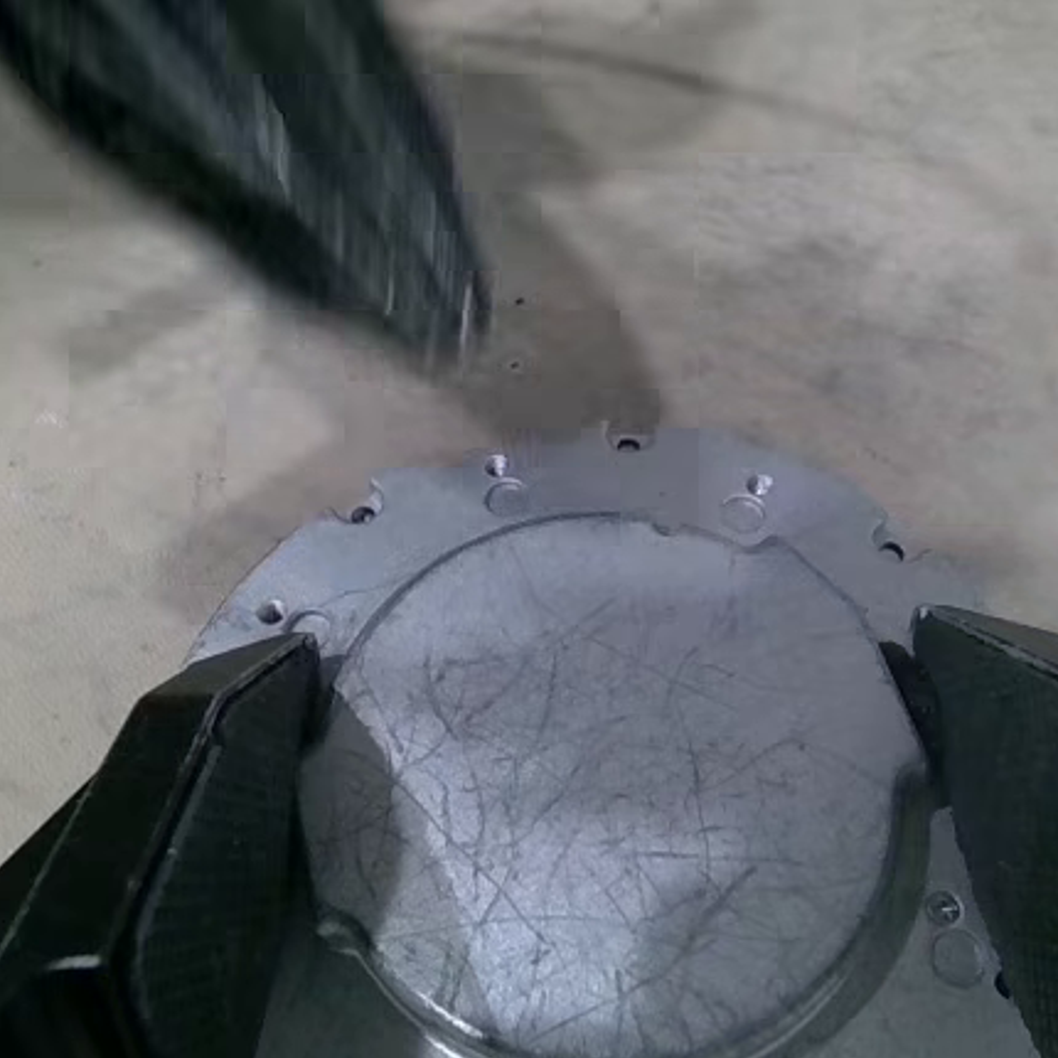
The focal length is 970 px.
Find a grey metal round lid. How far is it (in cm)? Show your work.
Pixel: (599, 788)
Opposite edges: (334, 720), (881, 873)
Size in the image = √((881 − 334)² + (873 − 720)²) = 568 px
Physical size ≈ 5.5 cm
Depth = focal length × physical size ÷ size in the image = 970 × 5.5 ÷ 568 = 9.4 cm
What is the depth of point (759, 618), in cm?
10.5
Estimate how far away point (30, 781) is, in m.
0.12
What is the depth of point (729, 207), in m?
0.19
